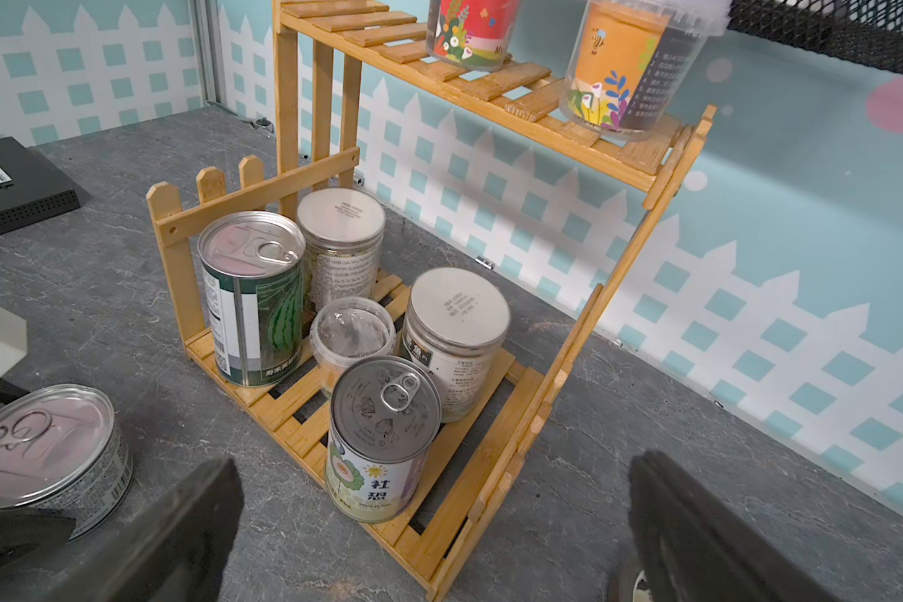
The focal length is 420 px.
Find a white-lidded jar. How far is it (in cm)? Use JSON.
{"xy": [343, 240], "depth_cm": 37.7}
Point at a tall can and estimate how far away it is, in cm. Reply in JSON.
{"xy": [249, 293], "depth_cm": 29.7}
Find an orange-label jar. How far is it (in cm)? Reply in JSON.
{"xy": [644, 53], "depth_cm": 19.3}
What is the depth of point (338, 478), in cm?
28.6
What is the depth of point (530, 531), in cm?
34.0
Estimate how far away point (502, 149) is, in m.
0.55
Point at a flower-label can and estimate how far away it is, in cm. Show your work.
Pixel: (381, 439)
Edges: (329, 420), (426, 457)
Size in pixels = √((426 − 329)² + (457 − 420)²) = 104 px
True size ≈ 6.6 cm
Distance from the camera = focal length × true size / size in pixels = 420 × 6.6 / 104 = 26.7 cm
